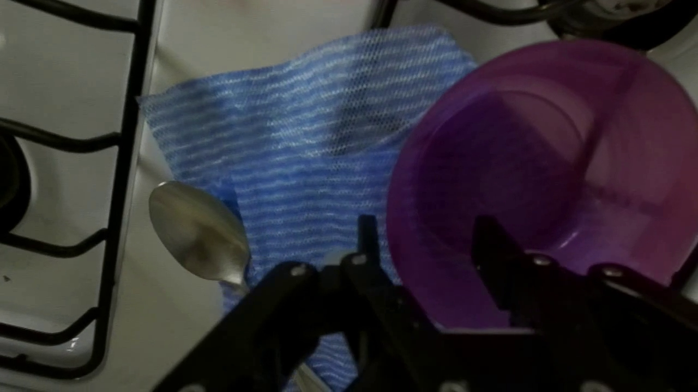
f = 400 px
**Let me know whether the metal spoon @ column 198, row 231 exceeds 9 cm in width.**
No.

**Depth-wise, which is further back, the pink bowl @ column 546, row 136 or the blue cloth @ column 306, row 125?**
The blue cloth.

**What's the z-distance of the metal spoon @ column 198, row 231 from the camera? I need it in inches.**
8.3 in.

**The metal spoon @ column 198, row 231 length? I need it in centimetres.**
6.5 cm.

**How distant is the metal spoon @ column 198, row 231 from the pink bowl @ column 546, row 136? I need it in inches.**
6.9 in.

